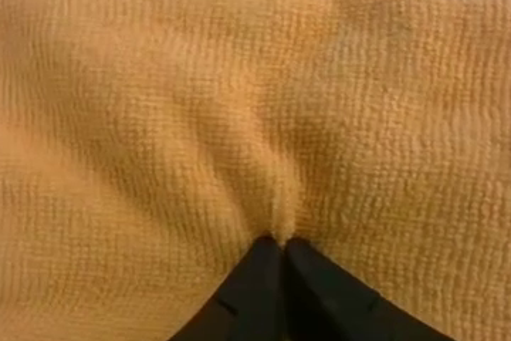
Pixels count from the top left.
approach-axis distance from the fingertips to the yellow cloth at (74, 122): 1.2 cm
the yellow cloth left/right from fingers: Left: 5.2 cm
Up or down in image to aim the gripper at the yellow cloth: Up
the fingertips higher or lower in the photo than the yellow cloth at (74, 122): Lower
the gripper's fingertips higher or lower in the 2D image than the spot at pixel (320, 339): Higher
